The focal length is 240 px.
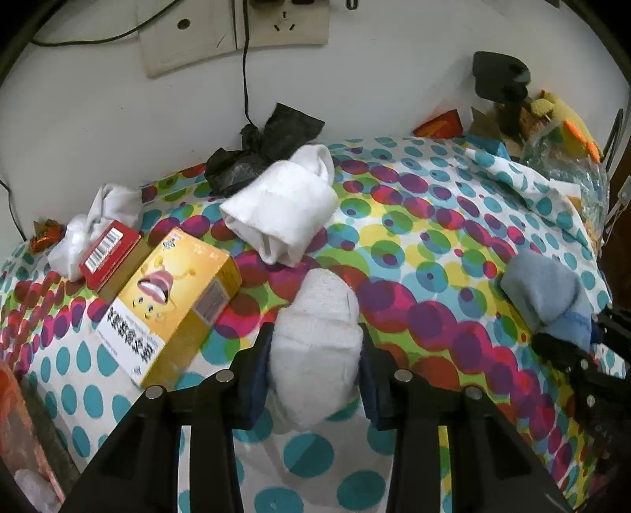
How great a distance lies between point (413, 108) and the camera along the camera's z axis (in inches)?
9.64

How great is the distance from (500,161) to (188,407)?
0.324 m

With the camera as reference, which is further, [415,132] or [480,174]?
[415,132]

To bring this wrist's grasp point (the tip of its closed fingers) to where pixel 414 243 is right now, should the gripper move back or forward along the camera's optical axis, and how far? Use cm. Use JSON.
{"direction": "forward", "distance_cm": 3.8}

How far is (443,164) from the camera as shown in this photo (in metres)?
0.238

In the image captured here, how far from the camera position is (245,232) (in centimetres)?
14.8

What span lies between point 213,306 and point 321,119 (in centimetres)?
22.4

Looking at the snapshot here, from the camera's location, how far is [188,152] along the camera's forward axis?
21.2 centimetres

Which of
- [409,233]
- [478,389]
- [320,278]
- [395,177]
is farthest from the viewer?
[395,177]

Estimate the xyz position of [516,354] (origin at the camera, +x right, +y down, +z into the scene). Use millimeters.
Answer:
(137, 59, 115)

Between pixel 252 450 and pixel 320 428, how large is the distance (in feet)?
0.120

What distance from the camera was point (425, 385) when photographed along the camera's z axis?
0.226 feet

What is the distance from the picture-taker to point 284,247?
135mm

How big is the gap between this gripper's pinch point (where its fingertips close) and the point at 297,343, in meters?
0.039

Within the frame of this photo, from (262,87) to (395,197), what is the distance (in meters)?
0.167

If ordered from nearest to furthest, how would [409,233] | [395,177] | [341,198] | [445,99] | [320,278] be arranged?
[320,278] → [409,233] → [341,198] → [395,177] → [445,99]

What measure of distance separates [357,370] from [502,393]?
10.7 centimetres

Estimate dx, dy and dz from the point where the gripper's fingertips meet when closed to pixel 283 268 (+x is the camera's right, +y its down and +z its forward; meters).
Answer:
(-0.020, -0.035, 0.025)

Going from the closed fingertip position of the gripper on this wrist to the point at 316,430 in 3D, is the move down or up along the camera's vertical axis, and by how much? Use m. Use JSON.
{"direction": "down", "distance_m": 0.045}

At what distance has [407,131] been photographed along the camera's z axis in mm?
273

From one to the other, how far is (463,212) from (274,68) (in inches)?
8.78

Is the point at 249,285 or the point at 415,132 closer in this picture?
the point at 249,285

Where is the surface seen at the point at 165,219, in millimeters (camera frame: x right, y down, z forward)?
(-132, -43, 183)

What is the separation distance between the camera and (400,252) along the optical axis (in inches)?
6.42

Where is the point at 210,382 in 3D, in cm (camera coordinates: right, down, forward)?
(-3.6, 3.9, 7.1)

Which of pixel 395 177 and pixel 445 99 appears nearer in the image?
pixel 395 177

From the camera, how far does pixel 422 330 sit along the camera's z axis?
13.1cm
